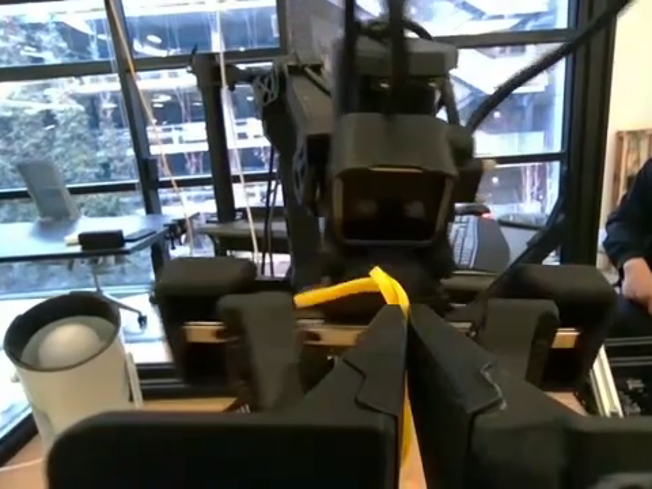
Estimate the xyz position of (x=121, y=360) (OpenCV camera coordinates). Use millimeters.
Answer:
(-237, 136, 529)

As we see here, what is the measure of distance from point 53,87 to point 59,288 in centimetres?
140.7

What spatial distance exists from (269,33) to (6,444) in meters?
3.00

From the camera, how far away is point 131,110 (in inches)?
126.47

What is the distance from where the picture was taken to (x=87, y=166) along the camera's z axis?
10.872 ft

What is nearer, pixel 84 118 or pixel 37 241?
pixel 37 241

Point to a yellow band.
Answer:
[355,288]

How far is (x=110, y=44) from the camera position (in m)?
3.10

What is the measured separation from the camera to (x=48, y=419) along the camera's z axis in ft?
1.72

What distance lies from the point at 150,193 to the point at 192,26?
3.941 ft

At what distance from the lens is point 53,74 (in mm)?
3172

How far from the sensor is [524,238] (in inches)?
39.35

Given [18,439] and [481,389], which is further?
[18,439]

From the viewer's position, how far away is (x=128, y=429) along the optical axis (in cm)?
3.6

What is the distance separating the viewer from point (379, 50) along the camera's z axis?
201 millimetres

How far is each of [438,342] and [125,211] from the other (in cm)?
363.4

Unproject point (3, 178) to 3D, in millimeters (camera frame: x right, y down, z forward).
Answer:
(-2322, -475, 3350)
